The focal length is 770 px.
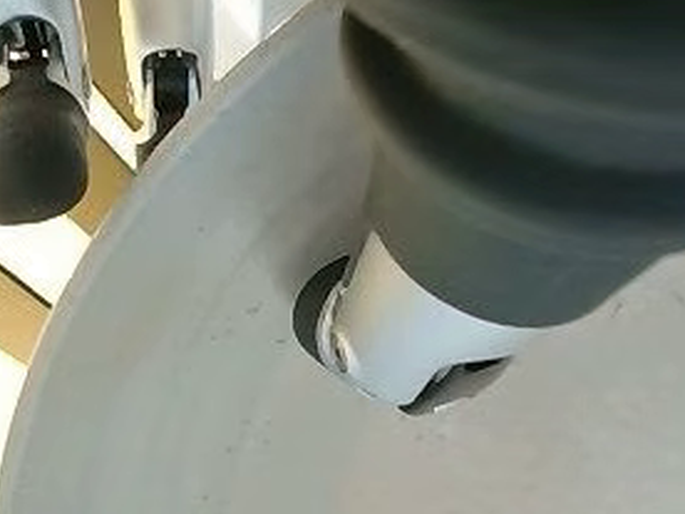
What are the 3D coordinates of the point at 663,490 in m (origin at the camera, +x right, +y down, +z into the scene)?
(0.054, 0.040, 0.147)

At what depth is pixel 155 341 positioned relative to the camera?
129 millimetres

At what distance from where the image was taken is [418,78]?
0.247 feet

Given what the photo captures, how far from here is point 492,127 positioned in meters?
0.07

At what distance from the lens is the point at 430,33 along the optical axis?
65mm

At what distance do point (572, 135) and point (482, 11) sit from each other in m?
0.01

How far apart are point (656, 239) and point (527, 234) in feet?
0.04

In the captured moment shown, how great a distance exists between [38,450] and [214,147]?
0.176ft

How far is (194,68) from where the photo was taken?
0.481 ft

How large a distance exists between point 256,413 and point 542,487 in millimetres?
52

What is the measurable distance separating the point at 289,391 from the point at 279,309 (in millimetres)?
16

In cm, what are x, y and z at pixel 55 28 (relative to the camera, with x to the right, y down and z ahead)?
(-5.0, -4.0, 13.0)

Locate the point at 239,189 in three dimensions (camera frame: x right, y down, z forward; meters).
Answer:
(-0.017, -0.011, 0.124)

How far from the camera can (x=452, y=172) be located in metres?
0.08

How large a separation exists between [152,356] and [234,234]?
0.03 metres

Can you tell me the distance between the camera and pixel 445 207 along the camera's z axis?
83mm

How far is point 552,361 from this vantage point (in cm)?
14.7

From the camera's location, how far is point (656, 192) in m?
0.07
